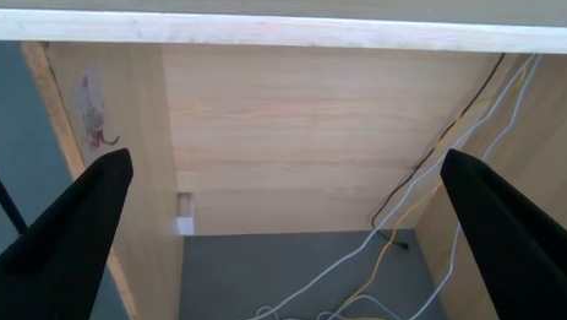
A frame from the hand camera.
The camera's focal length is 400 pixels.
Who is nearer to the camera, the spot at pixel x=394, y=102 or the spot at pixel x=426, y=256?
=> The spot at pixel x=394, y=102
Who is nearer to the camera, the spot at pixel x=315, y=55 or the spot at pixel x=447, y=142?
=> The spot at pixel x=315, y=55
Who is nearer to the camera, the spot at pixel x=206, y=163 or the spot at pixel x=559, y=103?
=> The spot at pixel x=559, y=103
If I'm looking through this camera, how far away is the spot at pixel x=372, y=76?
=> 90.5 centimetres
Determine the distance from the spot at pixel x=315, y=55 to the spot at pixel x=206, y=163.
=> 37.5 centimetres
